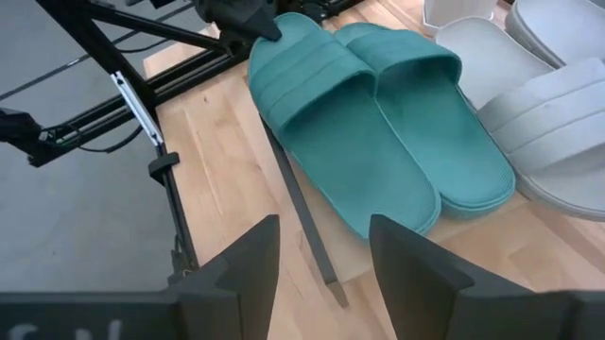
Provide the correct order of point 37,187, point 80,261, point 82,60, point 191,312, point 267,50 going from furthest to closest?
point 82,60 → point 37,187 → point 80,261 → point 267,50 → point 191,312

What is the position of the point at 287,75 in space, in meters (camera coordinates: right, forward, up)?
(-0.014, 0.312, 0.098)

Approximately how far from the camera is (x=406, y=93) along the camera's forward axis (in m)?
0.34

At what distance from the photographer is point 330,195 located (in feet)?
0.95

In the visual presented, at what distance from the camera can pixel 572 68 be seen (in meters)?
0.26

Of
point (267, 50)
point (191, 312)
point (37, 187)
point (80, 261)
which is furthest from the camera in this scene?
point (37, 187)

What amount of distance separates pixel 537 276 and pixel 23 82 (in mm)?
3216

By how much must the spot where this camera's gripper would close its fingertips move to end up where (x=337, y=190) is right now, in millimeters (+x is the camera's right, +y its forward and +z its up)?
(23, 180, 2)

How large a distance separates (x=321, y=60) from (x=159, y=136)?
1.471 ft

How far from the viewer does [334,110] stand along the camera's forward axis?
0.33 metres

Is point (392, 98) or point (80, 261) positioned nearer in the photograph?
point (392, 98)

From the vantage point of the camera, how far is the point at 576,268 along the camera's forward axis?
0.37 meters

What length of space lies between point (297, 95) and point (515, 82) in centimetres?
22.3

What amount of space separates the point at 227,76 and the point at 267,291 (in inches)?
26.12

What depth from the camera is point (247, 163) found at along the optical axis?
555 mm

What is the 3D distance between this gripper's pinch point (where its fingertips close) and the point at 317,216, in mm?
209

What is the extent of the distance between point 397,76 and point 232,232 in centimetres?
33.6

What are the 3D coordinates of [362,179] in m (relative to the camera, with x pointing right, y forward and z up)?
(0.057, 0.287, -0.007)

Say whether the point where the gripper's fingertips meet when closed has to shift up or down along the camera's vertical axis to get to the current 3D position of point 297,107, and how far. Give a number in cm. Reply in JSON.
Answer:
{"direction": "up", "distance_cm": 8.0}

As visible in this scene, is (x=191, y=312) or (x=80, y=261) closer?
(x=191, y=312)

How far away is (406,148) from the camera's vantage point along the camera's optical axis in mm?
286

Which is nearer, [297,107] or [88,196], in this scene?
[297,107]

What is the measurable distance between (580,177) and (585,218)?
3.5 cm

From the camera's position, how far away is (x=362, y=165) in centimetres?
29.4

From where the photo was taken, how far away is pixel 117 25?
1.755 feet

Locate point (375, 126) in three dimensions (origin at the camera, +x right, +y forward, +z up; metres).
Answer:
(0.074, 0.308, 0.046)

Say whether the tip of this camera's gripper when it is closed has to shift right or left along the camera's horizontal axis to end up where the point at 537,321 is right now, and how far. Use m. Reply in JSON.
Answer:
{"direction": "right", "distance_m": 0.022}
